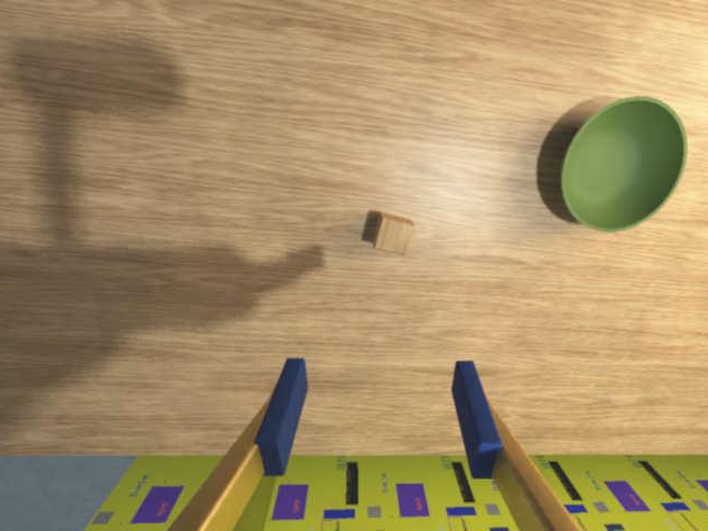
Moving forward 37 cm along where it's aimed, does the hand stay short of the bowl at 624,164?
No
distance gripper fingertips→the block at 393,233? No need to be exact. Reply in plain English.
Right now, the block at 393,233 is 15 cm from the gripper tips.
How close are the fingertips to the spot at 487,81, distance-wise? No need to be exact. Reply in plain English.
Measured at the fingertips, my distance to the spot at 487,81 is 25 cm.
